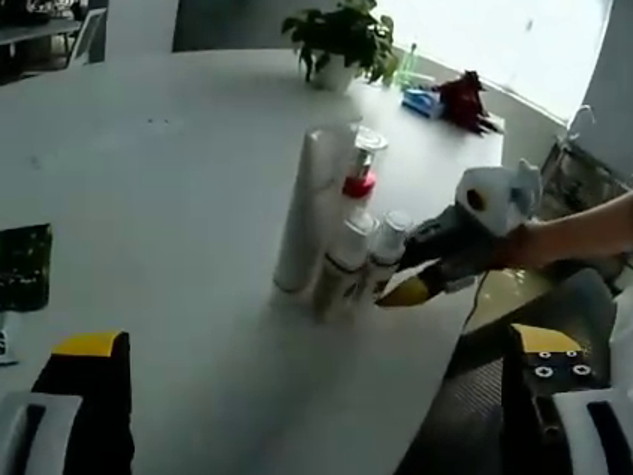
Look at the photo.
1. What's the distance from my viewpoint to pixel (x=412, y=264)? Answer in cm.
About 33.6 centimeters.
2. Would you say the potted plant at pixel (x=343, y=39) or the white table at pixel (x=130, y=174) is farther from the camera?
The potted plant.
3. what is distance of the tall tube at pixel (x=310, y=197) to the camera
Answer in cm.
About 21.6 centimeters.
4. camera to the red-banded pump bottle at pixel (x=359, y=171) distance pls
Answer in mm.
About 256 millimeters.
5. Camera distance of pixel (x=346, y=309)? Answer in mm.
About 322 millimeters.
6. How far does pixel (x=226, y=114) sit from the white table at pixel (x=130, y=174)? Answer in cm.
About 29.7 centimeters.
